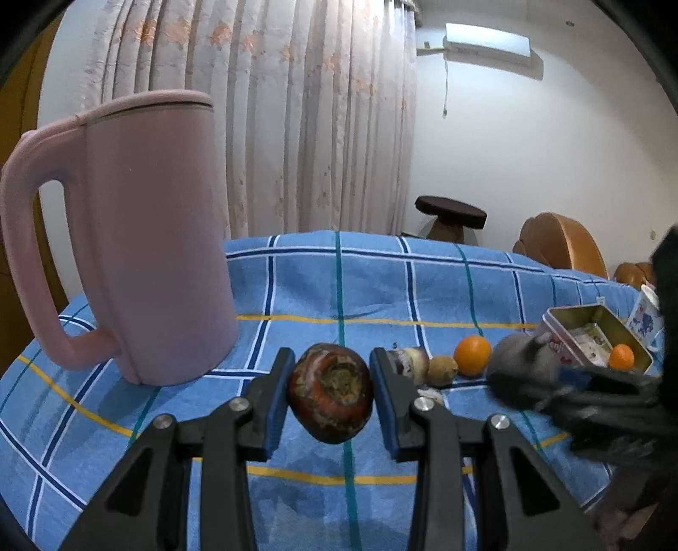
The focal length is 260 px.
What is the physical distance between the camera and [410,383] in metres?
0.090

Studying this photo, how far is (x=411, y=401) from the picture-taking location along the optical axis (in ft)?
0.262

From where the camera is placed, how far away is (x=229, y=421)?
0.068m

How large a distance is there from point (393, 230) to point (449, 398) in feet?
7.662

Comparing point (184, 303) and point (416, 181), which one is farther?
point (416, 181)

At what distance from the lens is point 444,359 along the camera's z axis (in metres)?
0.193

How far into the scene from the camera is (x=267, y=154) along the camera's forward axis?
94.5cm

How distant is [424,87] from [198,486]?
9.249 ft

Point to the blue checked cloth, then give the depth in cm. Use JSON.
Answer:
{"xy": [296, 296], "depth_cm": 27.5}

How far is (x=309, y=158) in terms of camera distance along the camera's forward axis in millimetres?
1143

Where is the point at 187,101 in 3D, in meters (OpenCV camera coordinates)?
(-0.089, -0.116, 0.110)

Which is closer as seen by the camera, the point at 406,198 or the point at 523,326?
the point at 523,326

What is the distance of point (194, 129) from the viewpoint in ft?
0.412

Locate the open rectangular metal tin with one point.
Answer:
[593,334]

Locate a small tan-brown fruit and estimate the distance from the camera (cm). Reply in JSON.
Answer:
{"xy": [442, 371], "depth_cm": 18.7}

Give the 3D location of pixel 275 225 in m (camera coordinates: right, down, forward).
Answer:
(-0.248, -0.286, 1.114)

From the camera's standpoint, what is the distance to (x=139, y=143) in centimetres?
9.9

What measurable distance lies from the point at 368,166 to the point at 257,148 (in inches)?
37.97

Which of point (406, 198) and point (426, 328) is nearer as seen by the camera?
point (426, 328)

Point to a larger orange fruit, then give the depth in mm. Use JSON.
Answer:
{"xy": [473, 355], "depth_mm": 192}

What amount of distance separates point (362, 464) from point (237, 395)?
103 mm
